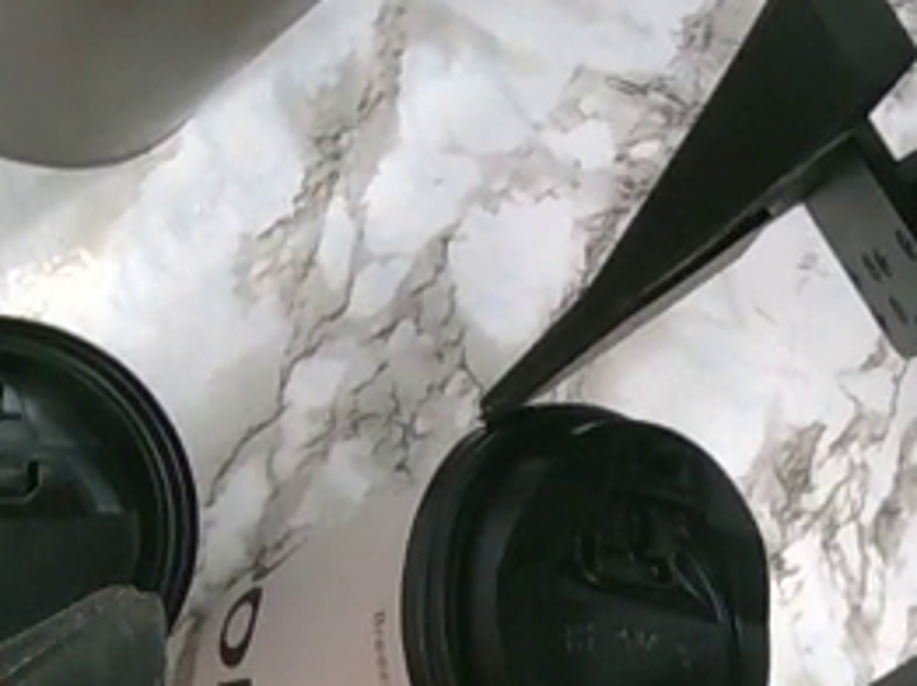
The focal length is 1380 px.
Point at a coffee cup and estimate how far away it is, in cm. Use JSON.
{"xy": [523, 652], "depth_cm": 24.6}
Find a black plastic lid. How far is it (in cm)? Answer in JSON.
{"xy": [582, 551], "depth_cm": 26.3}
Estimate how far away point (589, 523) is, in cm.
26.6
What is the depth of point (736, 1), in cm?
56.3
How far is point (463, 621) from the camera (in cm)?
24.8
